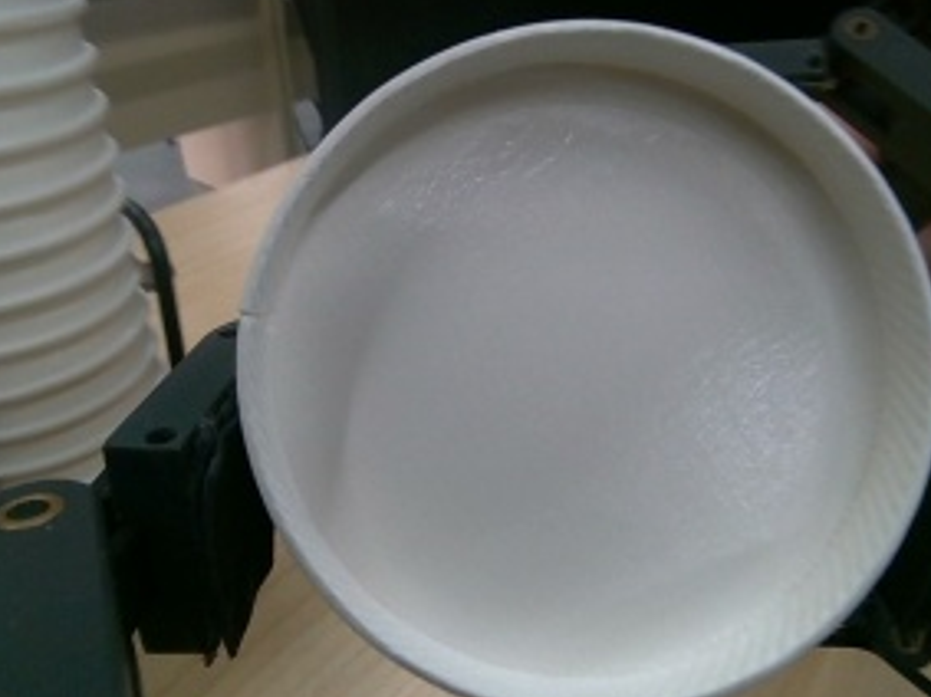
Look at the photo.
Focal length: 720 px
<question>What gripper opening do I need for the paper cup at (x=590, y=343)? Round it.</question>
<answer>3 inches</answer>
